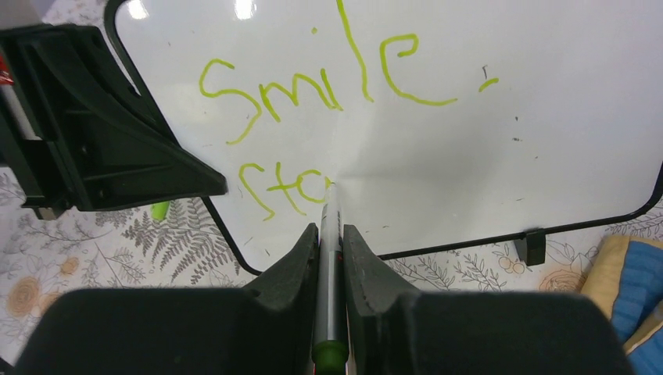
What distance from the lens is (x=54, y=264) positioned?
350 mm

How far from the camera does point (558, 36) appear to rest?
17.7 centimetres

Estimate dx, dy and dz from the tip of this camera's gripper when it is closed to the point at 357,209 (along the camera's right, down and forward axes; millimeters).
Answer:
(18, -5, 98)

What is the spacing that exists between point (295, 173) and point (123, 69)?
0.126m

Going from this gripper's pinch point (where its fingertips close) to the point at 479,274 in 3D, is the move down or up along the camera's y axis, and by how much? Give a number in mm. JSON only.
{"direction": "down", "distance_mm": 47}

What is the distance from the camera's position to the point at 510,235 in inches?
9.89

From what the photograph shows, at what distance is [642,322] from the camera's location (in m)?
0.218

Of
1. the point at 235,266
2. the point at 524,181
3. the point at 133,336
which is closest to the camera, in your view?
the point at 133,336

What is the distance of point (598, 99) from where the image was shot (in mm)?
197

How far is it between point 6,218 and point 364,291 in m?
0.491

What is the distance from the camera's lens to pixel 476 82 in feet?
0.639

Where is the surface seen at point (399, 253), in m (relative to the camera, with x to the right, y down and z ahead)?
(0.052, 0.050, 0.272)

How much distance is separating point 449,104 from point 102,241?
1.177 ft

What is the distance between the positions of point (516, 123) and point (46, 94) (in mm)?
263

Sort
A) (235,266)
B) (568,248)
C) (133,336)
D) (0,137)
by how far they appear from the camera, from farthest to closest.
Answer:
(235,266)
(568,248)
(0,137)
(133,336)

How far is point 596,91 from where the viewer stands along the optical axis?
0.194m

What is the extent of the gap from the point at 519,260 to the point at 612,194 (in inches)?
3.03

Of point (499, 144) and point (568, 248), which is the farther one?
point (568, 248)

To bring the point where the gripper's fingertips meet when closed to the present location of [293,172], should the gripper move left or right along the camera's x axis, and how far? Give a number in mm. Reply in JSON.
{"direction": "left", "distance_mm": 27}

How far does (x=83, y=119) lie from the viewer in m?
0.193

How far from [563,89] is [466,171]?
72 mm

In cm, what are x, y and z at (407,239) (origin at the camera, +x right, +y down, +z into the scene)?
(5.7, 3.7, 26.2)

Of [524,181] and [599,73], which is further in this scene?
[524,181]

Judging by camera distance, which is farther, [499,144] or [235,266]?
[235,266]

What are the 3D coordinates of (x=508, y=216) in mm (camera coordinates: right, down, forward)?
(126, 18, 243)

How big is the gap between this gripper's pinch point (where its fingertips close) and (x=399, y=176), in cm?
9.8

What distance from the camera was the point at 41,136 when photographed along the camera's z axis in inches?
6.91
